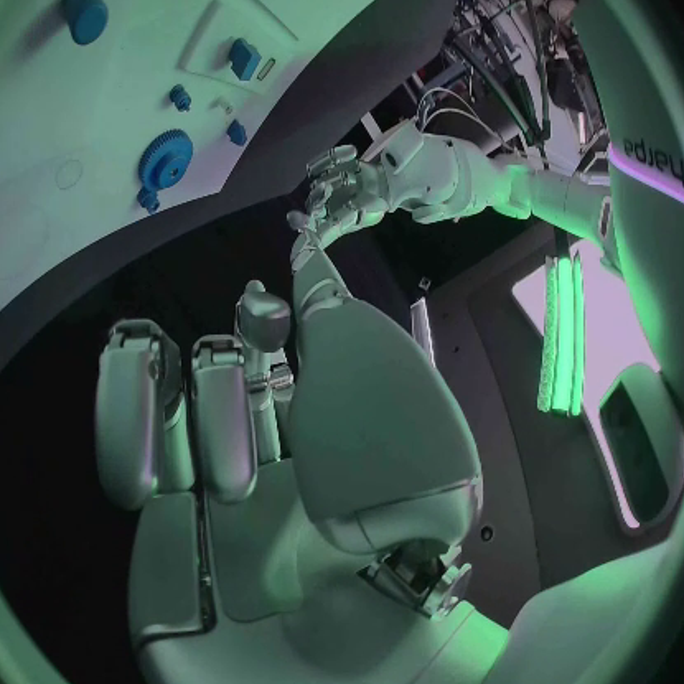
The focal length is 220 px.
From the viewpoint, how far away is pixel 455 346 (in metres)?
2.174

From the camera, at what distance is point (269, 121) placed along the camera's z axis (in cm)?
24.9

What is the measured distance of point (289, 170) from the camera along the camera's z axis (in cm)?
50.3

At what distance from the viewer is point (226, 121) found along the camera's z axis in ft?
0.587

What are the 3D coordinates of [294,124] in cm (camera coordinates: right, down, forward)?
(-7.6, -30.5, 31.0)

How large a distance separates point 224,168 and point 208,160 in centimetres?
5.3

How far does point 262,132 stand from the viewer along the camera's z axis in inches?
10.40

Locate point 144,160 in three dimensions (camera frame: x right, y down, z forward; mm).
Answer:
(-173, -129, 120)

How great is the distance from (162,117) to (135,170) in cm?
5.1

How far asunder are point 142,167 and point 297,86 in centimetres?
21.6

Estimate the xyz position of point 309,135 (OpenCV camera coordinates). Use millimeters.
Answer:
(-64, -360, 401)

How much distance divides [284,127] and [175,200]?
0.673 ft

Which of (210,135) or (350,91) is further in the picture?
(350,91)

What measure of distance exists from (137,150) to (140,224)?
121 millimetres

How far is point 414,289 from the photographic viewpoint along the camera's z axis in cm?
328.2

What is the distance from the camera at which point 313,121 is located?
1.152 feet

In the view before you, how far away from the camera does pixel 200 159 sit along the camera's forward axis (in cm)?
19.7

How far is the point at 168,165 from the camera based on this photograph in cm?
13.9

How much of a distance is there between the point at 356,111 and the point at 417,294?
10.076ft
